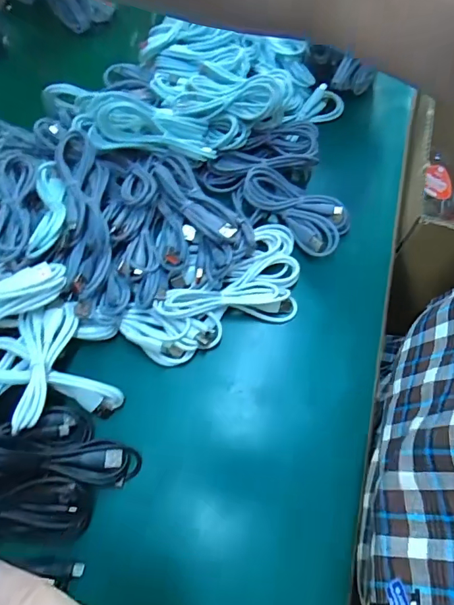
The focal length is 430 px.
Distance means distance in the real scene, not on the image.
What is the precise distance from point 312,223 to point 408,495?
0.259 metres

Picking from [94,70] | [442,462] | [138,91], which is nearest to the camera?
[442,462]

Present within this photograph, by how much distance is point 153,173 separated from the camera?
41.2 cm

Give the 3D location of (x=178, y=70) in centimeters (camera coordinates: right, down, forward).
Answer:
(-5.6, -27.1, 49.5)

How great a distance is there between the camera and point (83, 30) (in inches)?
22.03

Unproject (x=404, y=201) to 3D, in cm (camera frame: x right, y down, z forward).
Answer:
(19.8, -11.4, 47.3)

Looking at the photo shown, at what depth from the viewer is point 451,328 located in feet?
0.841

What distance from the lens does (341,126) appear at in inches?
21.08

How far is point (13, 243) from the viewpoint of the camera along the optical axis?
373 mm

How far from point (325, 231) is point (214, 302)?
13.0cm

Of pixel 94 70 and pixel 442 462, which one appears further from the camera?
pixel 94 70

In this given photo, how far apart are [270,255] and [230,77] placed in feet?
0.664

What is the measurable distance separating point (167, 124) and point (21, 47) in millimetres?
361

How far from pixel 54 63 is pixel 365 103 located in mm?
448

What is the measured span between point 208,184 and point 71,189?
0.439 ft

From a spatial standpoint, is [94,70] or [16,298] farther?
[94,70]

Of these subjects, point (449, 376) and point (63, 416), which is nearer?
point (449, 376)

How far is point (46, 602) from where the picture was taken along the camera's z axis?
0.601ft

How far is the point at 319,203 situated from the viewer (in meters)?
0.420

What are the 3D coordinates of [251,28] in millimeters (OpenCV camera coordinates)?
(18, -199, 305)

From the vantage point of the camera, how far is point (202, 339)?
37.8 cm

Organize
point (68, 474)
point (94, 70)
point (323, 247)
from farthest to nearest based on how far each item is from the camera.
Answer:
1. point (94, 70)
2. point (323, 247)
3. point (68, 474)

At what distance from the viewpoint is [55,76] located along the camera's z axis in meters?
0.657
